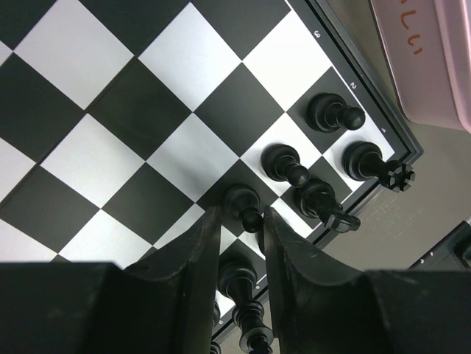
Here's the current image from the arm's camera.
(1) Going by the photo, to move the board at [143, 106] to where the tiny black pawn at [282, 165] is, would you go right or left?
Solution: Right.
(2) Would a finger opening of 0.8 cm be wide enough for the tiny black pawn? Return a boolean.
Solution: False
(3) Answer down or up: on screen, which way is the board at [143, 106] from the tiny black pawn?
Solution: Up.
